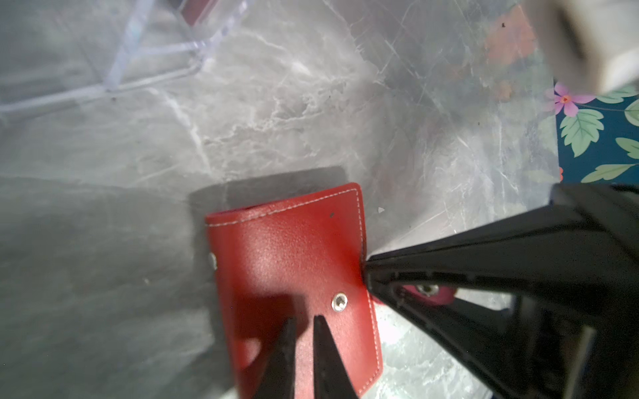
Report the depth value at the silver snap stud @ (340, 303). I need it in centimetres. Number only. 11.0
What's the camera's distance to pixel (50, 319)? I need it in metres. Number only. 0.070
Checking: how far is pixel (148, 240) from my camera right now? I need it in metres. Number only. 0.083
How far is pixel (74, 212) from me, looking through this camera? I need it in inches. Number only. 2.9
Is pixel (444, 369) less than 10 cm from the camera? No.
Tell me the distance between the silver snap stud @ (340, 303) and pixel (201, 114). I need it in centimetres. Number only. 10.2
